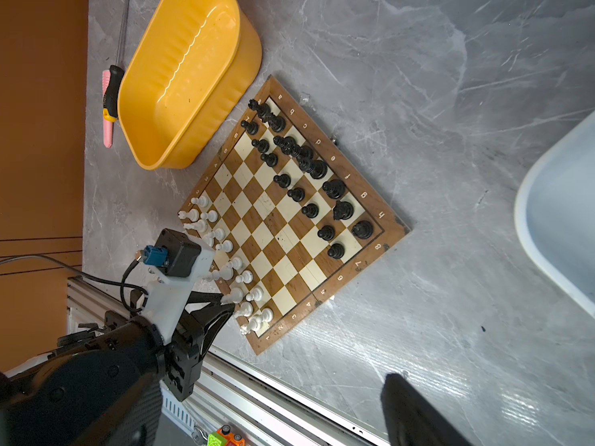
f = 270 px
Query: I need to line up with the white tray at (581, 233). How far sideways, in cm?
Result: Right by 23.6 cm.
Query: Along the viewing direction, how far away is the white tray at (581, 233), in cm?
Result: 20.2 cm.
